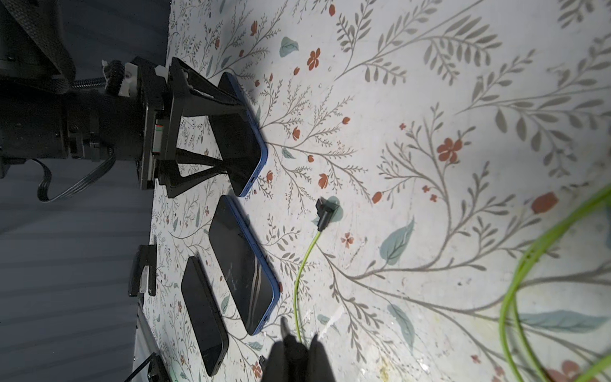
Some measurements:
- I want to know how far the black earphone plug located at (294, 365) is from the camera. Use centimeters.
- The black earphone plug located at (294, 365) sits about 8 centimetres away.
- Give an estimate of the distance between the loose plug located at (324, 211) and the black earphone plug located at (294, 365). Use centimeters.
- Around 14 centimetres, point to point.
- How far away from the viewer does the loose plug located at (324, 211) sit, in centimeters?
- It's roughly 21 centimetres from the lens.
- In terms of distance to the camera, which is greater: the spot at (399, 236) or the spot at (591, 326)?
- That's the spot at (399, 236).
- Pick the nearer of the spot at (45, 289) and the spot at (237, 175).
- It's the spot at (237, 175).
